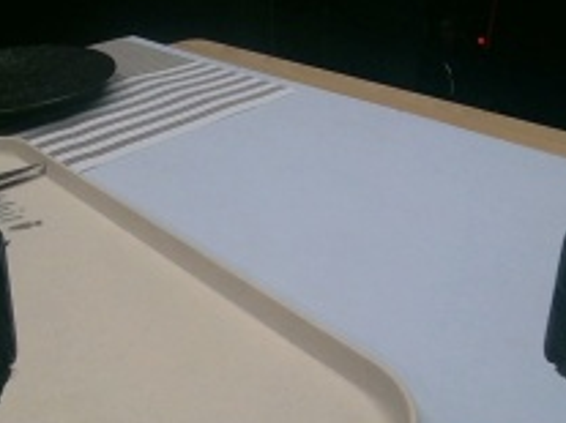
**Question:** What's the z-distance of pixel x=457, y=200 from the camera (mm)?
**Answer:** 382 millimeters

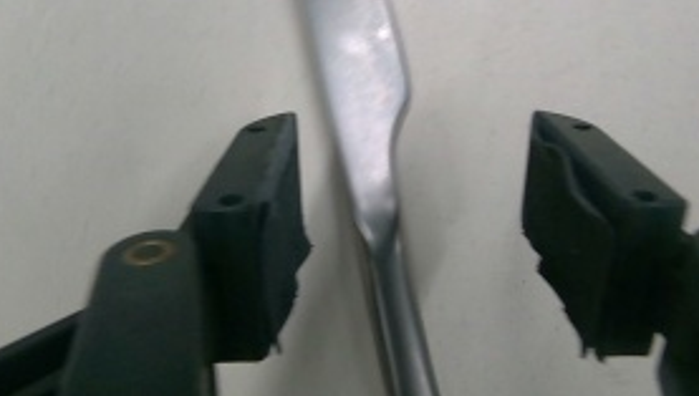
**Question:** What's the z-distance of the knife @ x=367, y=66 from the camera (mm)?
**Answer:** 128 millimeters

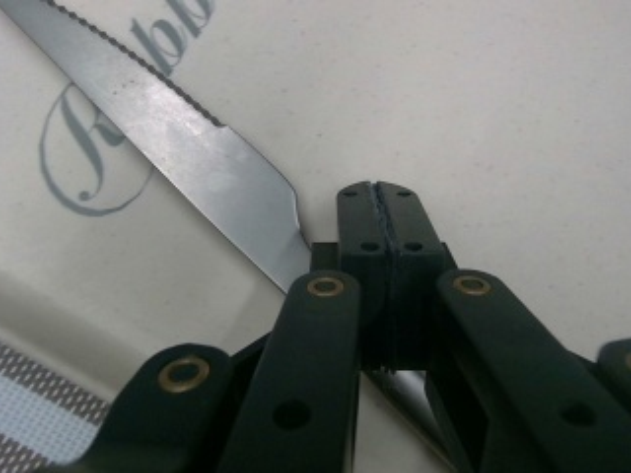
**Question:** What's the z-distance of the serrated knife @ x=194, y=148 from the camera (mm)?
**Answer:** 112 millimeters

